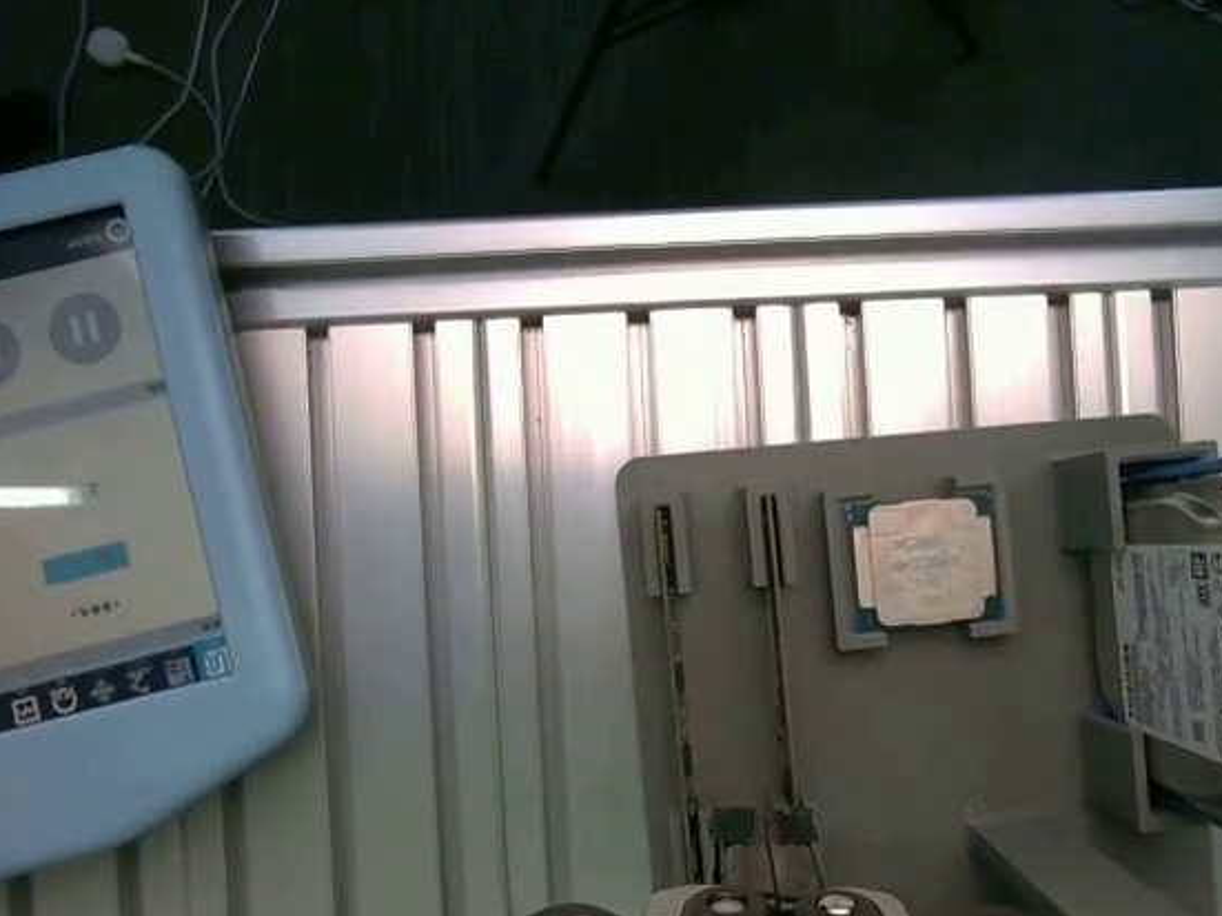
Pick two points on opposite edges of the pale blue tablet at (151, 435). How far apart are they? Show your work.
Real size ≈ 22.6 cm
Opposite edges: (151, 149), (151, 826)
Size in pixels = 826 − 149 = 677 px
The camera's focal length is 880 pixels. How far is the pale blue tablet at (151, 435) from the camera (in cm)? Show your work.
Depth = focal length × real size ÷ size in pixels = 880 × 22.6 ÷ 677 = 29.4 cm
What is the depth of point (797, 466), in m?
0.320
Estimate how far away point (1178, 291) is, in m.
0.331
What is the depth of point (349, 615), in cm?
32.1
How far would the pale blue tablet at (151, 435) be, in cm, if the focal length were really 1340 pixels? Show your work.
Depth = focal length × real size ÷ size in pixels = 1340 × 22.6 ÷ 677 = 44.7 cm
